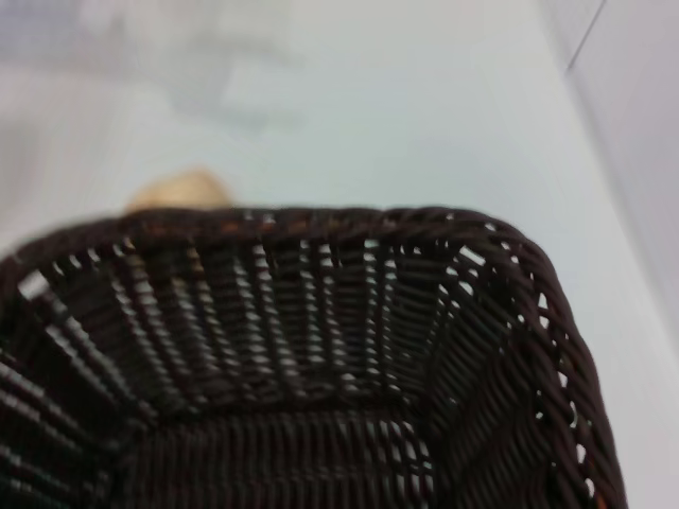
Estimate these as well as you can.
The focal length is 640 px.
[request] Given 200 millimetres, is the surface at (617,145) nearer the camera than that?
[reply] No.
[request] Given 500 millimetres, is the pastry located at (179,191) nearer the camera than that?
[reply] Yes.
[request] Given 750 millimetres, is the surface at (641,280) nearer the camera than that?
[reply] Yes.
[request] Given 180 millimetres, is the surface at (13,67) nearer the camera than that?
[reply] No.
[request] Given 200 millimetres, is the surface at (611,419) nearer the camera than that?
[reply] No.
